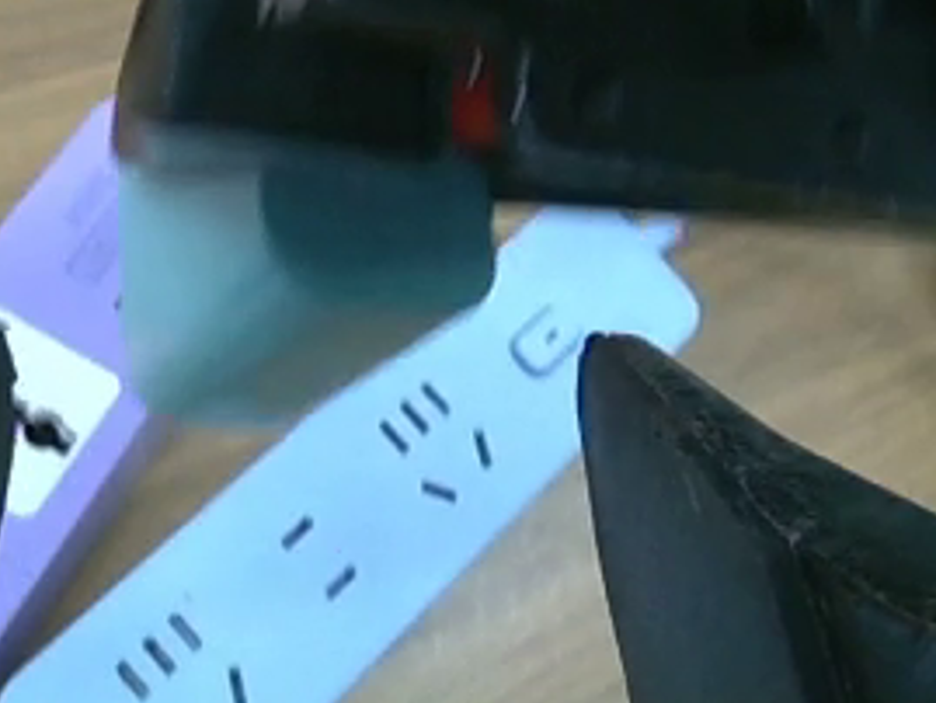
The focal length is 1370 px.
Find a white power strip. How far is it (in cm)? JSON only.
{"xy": [213, 659], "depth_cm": 25.1}
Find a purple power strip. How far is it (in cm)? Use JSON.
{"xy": [43, 276], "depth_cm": 27.9}
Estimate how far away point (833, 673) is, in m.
0.073
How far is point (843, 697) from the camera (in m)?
0.071
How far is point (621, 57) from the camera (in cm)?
7.6
